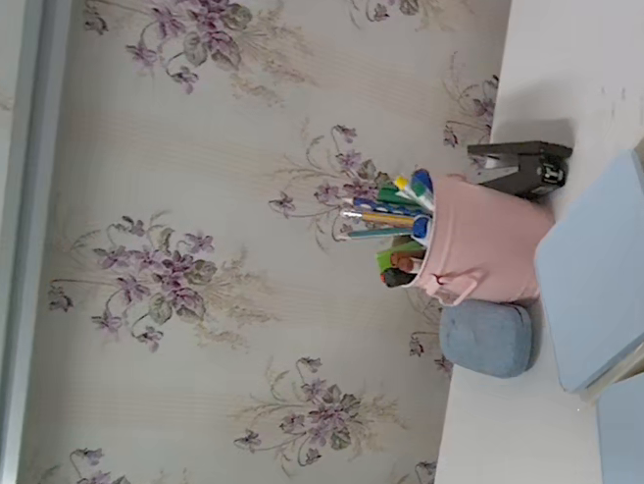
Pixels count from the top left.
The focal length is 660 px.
The range from the camera to the spot at column 486, row 438 is 60.4 cm.
Measured from the camera, the closer of the spot at column 292, row 246 and the spot at column 577, row 221 is the spot at column 577, row 221.
The estimated depth of the spot at column 637, row 208 from the camera is 39.7 cm.
The spot at column 263, row 454 is at a depth of 73.4 cm.
The spot at column 402, row 156 is at a depth of 75.8 cm.
Relative to the camera, the spot at column 268, row 284 sits at a depth of 73.2 cm.
Measured in 3D, the distance from the spot at column 486, row 438 to the spot at column 263, row 454 is 25.0 cm.
Straight-line distance, the spot at column 268, row 284 to the spot at column 637, row 208: 42.2 cm.
